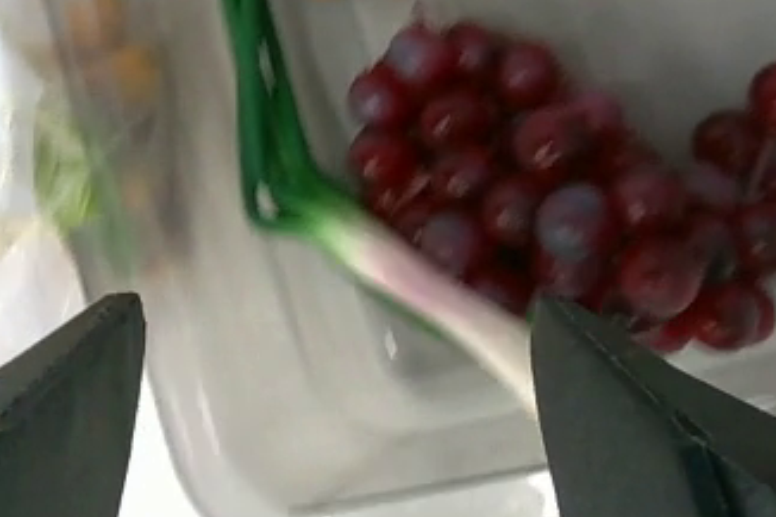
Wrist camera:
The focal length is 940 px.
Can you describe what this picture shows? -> A gripper's two dark fingers reach over a clear plastic container holding red grapes and a green onion with a white and pinkish stalk.
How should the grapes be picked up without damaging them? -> Grip the bunch gently, ideally by its stem, so the grapes aren't crushed or pulled off.
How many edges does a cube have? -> A cube has 12 edges.
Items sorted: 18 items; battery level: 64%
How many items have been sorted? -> 18 items have been sorted.
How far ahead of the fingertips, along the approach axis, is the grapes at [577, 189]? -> 3.1 inches
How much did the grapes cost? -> I can't tell the price of the grapes from the photo.
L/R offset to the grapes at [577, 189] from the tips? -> right by 2.5 inches
